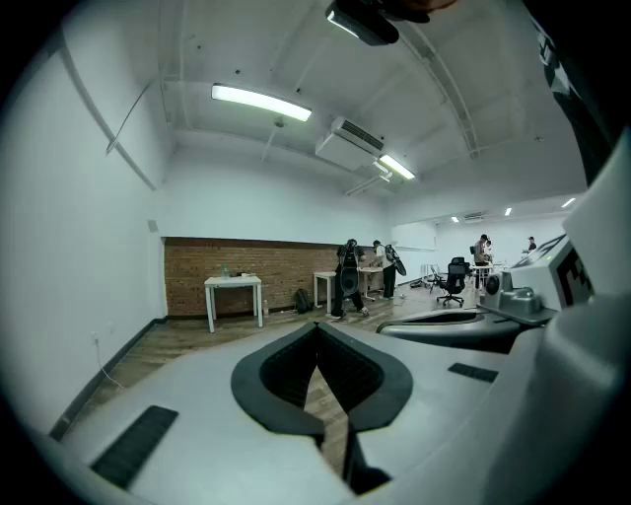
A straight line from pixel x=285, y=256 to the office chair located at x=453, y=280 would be 3.62 metres long.
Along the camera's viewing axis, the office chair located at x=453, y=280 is 2.51 metres out.
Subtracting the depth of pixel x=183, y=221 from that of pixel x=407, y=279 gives 3.04 metres.
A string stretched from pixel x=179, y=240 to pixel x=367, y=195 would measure 4.69 metres.
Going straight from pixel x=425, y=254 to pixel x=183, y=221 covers 7.84 metres.
